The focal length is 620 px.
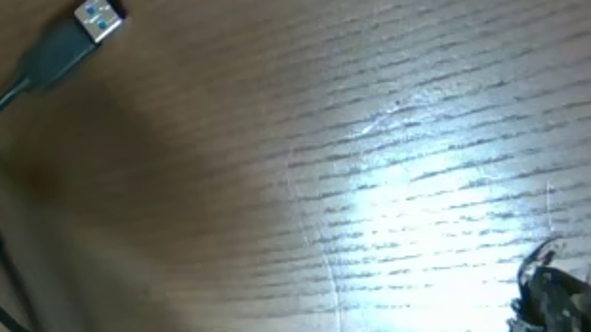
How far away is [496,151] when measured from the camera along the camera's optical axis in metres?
0.177

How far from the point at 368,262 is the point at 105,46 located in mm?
110

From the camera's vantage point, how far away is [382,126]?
0.601ft

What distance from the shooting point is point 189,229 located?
0.727 feet

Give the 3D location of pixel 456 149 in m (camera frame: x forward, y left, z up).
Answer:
(0.180, -0.043, 0.005)

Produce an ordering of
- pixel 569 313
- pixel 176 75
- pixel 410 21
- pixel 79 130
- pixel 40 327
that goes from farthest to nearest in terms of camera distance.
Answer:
pixel 40 327 > pixel 79 130 > pixel 176 75 > pixel 410 21 > pixel 569 313

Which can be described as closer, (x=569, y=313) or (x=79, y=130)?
(x=569, y=313)

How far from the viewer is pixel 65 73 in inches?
8.04

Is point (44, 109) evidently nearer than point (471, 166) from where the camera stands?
No

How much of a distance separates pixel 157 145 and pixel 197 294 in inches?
2.42

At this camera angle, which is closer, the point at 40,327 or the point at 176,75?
the point at 176,75

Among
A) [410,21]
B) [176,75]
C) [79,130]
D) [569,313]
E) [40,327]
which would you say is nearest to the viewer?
[569,313]

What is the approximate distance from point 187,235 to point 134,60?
6.7 cm

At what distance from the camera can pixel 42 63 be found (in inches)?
7.99

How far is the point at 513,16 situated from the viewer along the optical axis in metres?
0.160

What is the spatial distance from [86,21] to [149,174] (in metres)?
0.058

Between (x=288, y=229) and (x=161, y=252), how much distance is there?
54 millimetres

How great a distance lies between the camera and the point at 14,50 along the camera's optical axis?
20.9cm

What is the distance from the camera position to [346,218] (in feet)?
0.657

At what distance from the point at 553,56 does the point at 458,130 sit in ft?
0.099

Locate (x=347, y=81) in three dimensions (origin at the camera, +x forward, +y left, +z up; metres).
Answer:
(0.180, -0.014, 0.024)

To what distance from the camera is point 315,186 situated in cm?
19.8

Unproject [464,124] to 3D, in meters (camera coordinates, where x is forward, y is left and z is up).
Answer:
(0.176, -0.044, 0.011)
